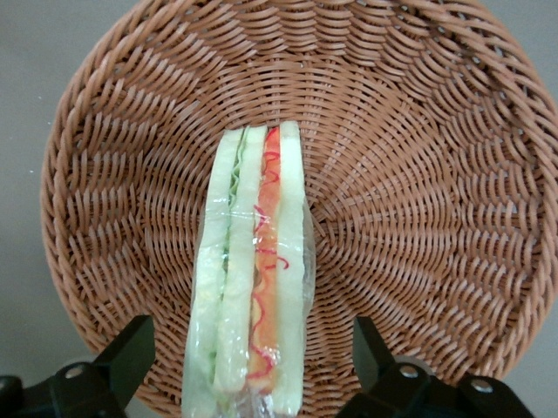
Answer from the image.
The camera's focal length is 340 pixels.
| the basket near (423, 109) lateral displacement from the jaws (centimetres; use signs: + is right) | +10.0 |
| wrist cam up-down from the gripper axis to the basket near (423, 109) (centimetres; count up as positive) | +10.8 |
